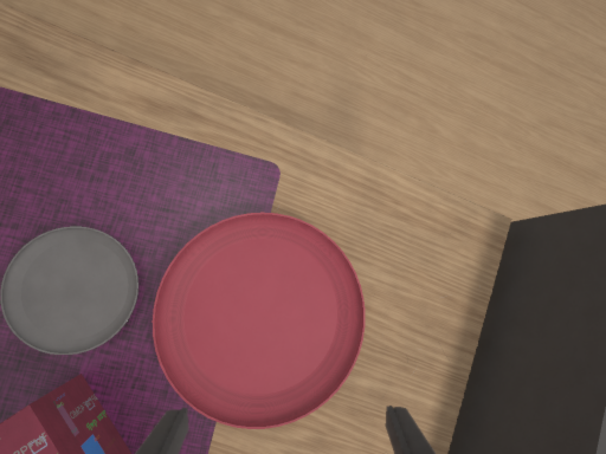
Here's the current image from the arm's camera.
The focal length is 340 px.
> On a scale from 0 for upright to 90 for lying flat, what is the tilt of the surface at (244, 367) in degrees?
90
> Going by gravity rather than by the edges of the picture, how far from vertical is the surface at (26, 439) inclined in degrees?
90
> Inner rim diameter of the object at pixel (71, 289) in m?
0.136
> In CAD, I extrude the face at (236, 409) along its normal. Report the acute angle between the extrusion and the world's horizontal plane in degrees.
60
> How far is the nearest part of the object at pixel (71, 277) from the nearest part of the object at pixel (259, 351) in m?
0.024
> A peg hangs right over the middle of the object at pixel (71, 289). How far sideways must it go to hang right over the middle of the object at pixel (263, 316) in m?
0.213
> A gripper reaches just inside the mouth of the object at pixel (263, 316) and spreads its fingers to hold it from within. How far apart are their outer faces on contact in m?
0.237
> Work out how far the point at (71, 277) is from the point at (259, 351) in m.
0.230
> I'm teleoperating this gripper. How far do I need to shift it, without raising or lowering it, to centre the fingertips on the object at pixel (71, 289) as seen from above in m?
0.214
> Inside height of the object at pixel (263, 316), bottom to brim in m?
0.021
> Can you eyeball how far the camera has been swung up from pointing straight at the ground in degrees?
11
